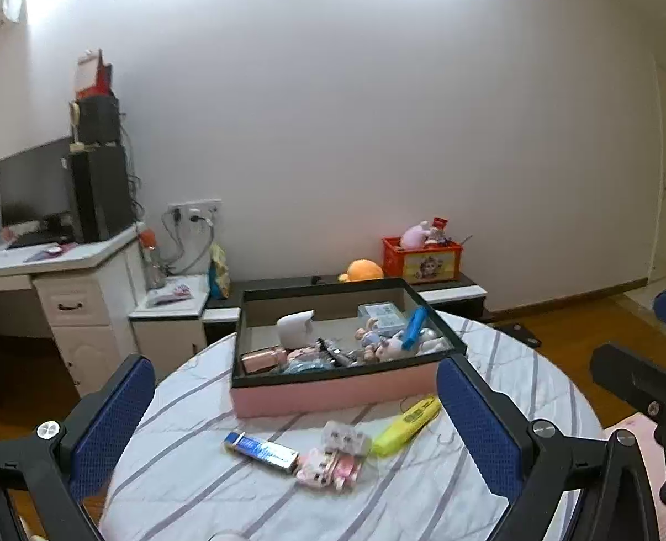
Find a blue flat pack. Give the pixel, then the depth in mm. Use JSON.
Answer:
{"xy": [260, 450], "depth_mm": 295}

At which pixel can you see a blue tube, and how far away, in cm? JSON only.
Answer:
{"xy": [413, 328], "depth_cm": 43.4}

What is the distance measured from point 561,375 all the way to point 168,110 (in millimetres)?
1604

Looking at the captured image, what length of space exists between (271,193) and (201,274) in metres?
0.502

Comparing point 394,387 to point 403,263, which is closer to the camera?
point 394,387

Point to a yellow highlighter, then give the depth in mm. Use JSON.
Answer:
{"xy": [407, 423], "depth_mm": 330}

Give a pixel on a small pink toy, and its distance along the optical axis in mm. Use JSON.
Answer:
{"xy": [329, 470], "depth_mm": 268}

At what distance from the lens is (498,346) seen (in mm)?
462

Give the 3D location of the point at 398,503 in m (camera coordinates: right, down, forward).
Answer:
(0.064, 0.206, 0.248)

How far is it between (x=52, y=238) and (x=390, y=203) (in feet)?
5.155

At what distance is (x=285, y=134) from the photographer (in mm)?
1389

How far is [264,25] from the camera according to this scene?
1202mm

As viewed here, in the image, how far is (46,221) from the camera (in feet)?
3.912

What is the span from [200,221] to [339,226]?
638 mm

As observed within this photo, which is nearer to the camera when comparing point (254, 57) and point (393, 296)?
point (393, 296)

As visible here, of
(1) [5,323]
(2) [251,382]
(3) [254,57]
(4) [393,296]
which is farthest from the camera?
(1) [5,323]

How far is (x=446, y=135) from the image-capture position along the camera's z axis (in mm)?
1503

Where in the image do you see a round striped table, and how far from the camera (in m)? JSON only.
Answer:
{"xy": [301, 529], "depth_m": 0.222}

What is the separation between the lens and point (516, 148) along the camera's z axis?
1582 millimetres

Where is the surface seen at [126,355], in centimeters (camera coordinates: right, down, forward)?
(-76.5, 32.9, 107.9)

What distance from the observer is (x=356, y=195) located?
1.531 m

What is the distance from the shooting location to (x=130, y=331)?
3.747ft
